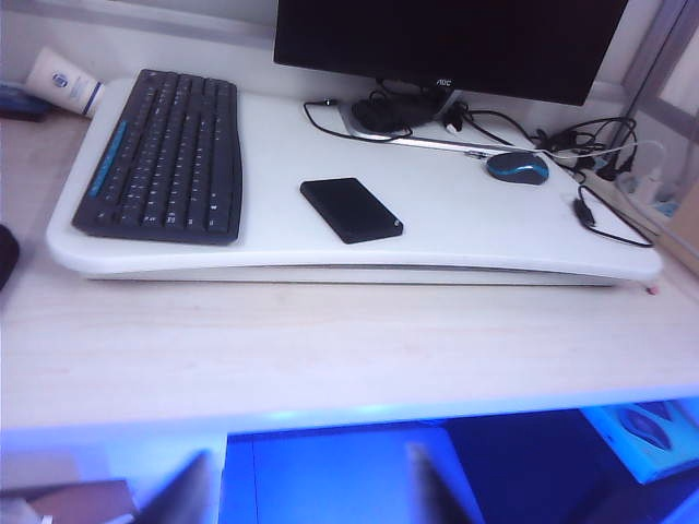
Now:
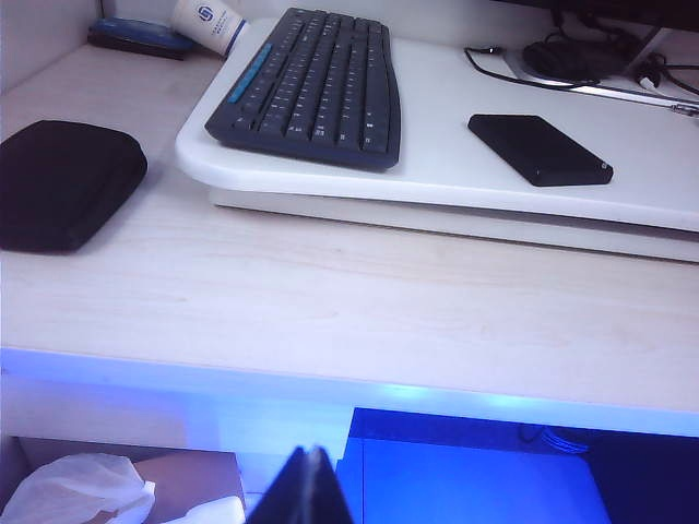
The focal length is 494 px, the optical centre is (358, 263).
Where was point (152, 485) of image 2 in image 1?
[49, 518]
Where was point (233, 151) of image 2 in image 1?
[97, 239]
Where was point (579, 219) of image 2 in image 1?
[382, 264]
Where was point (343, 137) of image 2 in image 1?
[191, 221]
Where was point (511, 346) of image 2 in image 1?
[329, 370]
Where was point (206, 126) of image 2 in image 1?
[72, 223]
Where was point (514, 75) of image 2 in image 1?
[345, 130]
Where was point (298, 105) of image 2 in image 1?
[152, 192]
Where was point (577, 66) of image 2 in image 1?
[394, 120]
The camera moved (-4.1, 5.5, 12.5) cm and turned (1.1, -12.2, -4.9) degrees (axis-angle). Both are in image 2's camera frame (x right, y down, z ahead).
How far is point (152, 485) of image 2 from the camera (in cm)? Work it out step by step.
Same point in image 1: (49, 518)
Lens distortion: small
Without the rotation = (49, 518) rotated by (-1.1, 12.2, 4.9) degrees = (160, 482)
Parallax in x = 160 - 152 = 8 px, too small to triangulate
Depth ≈ 49.1 cm
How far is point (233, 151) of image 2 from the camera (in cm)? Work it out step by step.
Same point in image 1: (97, 239)
Lens distortion: small
Without the rotation = (97, 239) rotated by (-1.1, 12.2, 4.9) degrees = (222, 234)
Parallax in y = 234 - 151 = 83 px
Pixels from centre = 234 - 263 = -29 px
Depth = (focal length × move down - pixels from centre × move ahead) / parallax = (494 × 5.5 - (-29) × 12.5) / 83 = (2717 - (-362.5)) / 83 = 3079.5 / 83 = 37.1 cm
